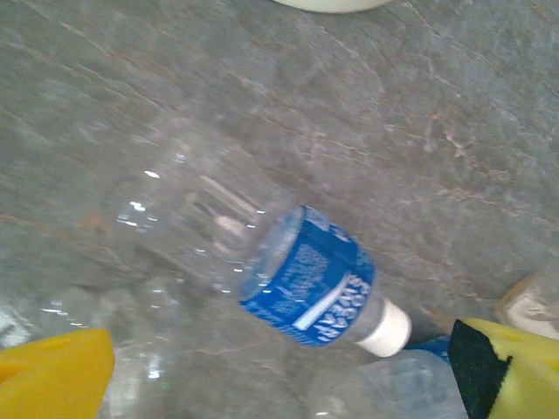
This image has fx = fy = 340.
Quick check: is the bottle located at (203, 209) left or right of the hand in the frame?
Left.
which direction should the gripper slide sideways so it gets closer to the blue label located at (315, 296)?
Right.
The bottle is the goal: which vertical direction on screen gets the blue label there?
Up.
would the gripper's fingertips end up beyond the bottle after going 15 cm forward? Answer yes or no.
Yes.
